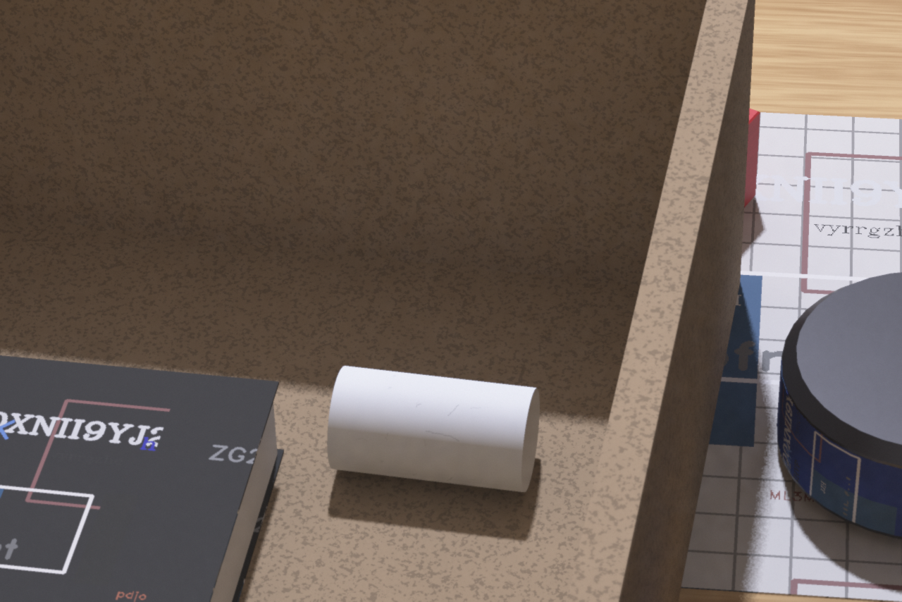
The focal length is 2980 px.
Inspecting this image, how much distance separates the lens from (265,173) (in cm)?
91.5

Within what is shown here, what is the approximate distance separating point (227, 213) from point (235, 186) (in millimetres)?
11

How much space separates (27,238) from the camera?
0.938 m

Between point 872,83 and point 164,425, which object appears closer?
point 164,425

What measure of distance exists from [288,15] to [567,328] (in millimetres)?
126

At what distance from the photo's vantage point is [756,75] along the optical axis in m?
1.005

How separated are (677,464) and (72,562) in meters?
0.162

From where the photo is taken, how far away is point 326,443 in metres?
0.862

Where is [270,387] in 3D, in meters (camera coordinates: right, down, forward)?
(-0.051, 0.024, 0.840)

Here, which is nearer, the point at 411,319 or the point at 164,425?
the point at 164,425

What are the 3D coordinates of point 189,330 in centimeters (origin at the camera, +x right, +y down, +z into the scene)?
(-7.9, 0.9, 90.2)

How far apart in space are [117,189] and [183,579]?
18.7cm

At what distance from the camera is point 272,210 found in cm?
92.4

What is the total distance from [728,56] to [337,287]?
169 millimetres

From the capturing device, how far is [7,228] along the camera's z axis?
37.11 inches

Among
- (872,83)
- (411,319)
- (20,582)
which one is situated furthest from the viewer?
(872,83)

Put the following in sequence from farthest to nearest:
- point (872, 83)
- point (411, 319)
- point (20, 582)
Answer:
1. point (872, 83)
2. point (411, 319)
3. point (20, 582)

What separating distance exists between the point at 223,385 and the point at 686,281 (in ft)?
0.549

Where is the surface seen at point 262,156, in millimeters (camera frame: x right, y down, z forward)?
(-58, -44, 911)

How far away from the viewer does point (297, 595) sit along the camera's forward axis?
32.06 inches

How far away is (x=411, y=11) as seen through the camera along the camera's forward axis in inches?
34.08

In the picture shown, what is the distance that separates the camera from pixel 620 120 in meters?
0.876
